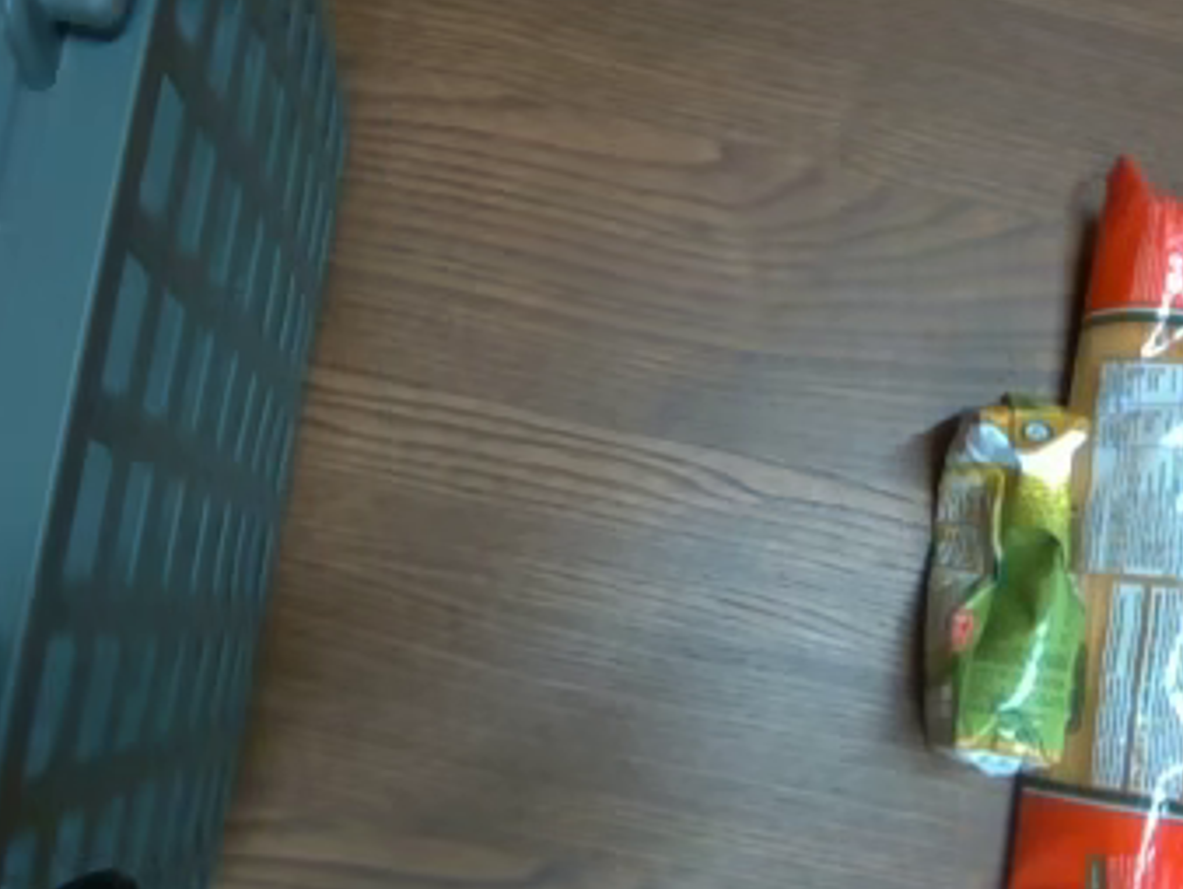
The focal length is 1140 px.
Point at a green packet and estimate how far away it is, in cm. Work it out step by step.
Location: (1002, 635)
Endpoints: (1002, 771), (1008, 404)
Size in pixels = √((1008 − 1002)² + (771 − 404)²) = 367 px
Actual size ≈ 12.5 cm
Depth = focal length × actual size ÷ size in pixels = 1140 × 12.5 ÷ 367 = 38.8 cm
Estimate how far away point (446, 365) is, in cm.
43.3
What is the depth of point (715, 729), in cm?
43.0
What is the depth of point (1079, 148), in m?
0.47
